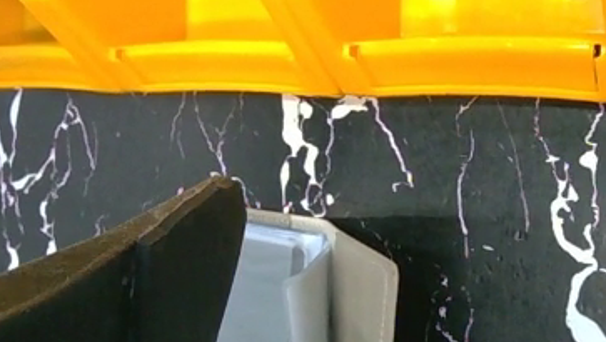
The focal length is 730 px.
Estimate the true distance between the spot at (167,264) and the spot at (449,196). [inches] Leave out the unit.
Answer: 8.1
From this vantage point, how far off is the spot at (106,199), in inches? Leave out the unit.
Answer: 16.8
Compare the depth of the spot at (5,191) and the spot at (449,196); which is closer to the camera?
Answer: spot at (449,196)
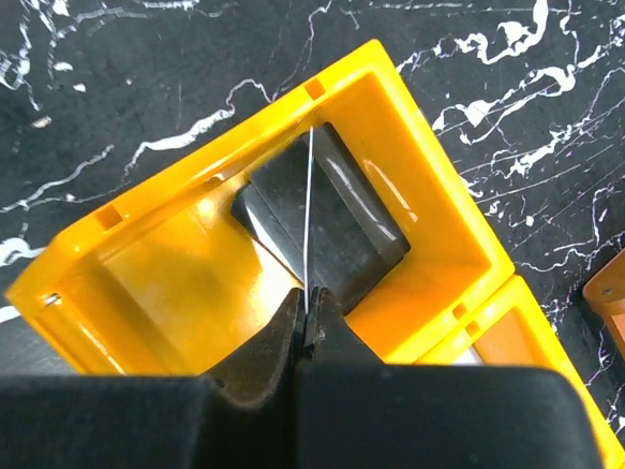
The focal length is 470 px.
Estimate the true distance between the spot at (285,302) and the spot at (11,322). [inches] Leave out the unit.
Answer: 6.5
From this vantage point, how far off is the spot at (223,54), in inches? Leave out the unit.
Answer: 9.8
Compare the depth of the spot at (285,302) and the spot at (612,69); which is closer to the camera?
Answer: spot at (285,302)
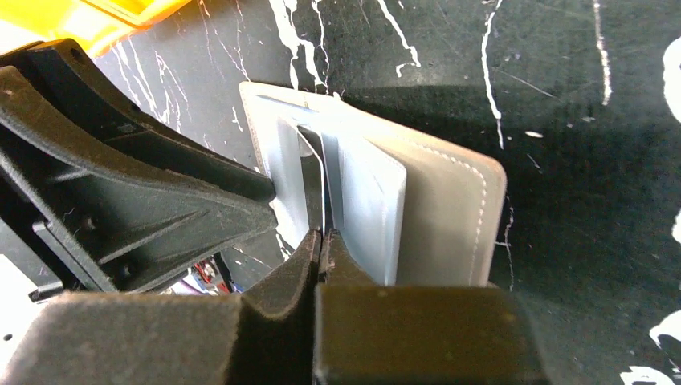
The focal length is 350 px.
Estimate the true distance between the spot at (299,241) and the spot at (91,289). [inches] Leave out the unit.
Answer: 4.2
From this vantage point, how far off is the spot at (29,18), in inches? Leave out the unit.
Answer: 8.8
Compare the depth of the spot at (299,241) and the spot at (372,20); which is closer to the camera?
Answer: spot at (372,20)
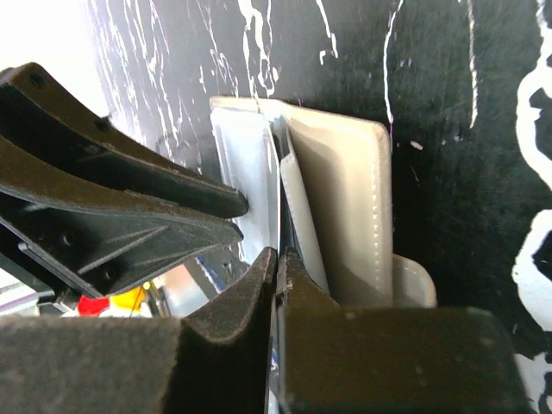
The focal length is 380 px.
Estimate the true distance between the spot at (109,275) and the spot at (309,116). [inches] Leave out the unit.
Answer: 5.5
From this vantage point, how far off is the spot at (481,194), in inches? Leave out the unit.
Answer: 3.7
Compare the depth of the spot at (109,275) and the spot at (309,116); which is closer to the camera?
Answer: spot at (309,116)
